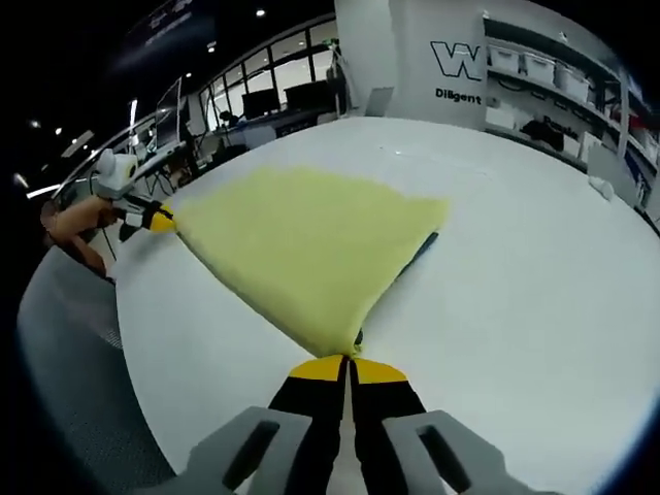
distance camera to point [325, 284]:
0.165 metres
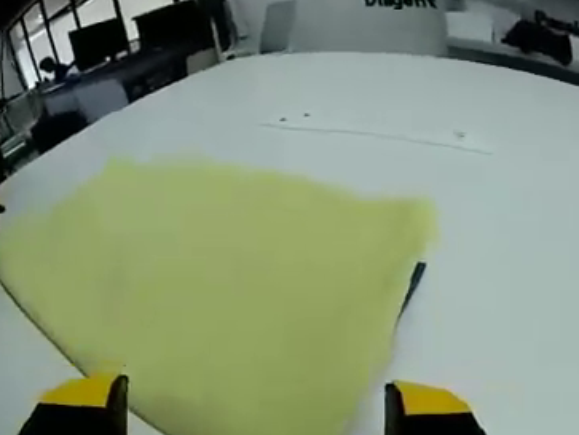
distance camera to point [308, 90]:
0.570 metres
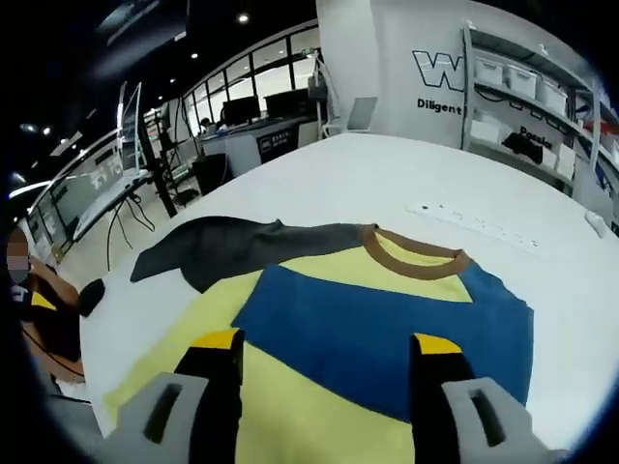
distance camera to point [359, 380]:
0.126 metres
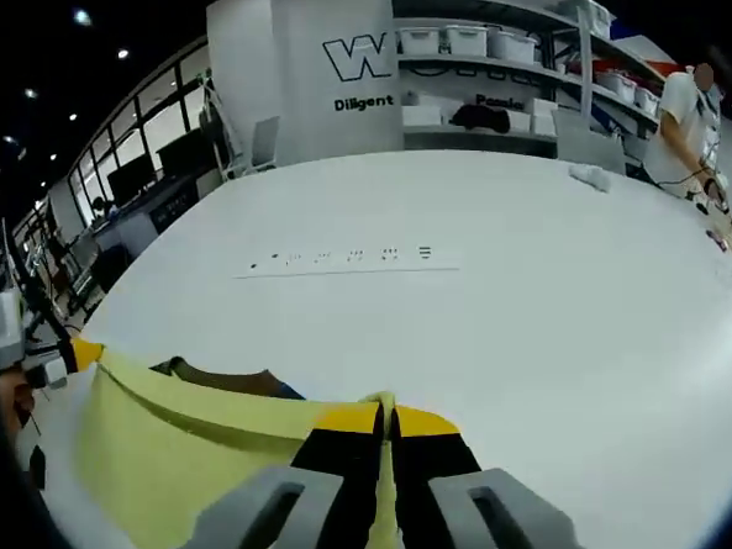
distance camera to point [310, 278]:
0.296 metres
